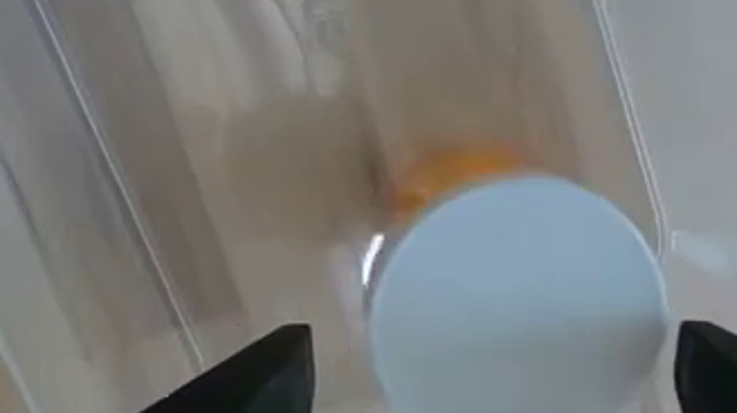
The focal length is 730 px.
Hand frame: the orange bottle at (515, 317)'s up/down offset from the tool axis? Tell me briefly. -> The orange bottle at (515, 317) is 1.2 centimeters up.
